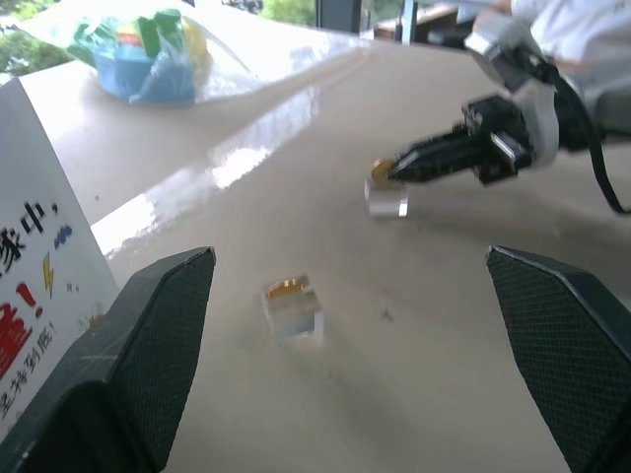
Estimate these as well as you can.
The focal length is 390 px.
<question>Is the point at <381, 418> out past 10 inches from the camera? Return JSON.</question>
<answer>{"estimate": false}</answer>
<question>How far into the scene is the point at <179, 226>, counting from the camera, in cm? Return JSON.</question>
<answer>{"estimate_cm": 30.4}</answer>
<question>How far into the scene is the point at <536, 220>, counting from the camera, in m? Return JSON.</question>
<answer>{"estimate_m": 0.305}</answer>
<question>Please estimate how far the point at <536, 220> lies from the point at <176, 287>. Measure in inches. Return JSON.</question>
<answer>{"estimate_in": 12.0}</answer>
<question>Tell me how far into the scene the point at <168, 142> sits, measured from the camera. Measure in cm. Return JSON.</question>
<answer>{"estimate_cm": 40.7}</answer>
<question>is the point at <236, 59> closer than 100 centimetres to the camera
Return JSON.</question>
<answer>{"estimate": true}</answer>
